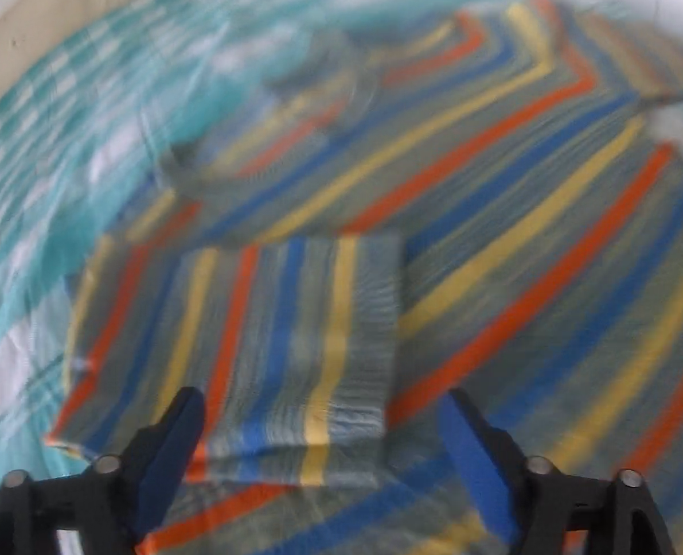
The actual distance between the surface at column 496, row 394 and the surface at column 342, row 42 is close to 9.2 inches.
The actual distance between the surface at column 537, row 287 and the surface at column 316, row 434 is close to 3.5 inches.
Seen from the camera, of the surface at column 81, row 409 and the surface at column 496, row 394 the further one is the surface at column 81, row 409.
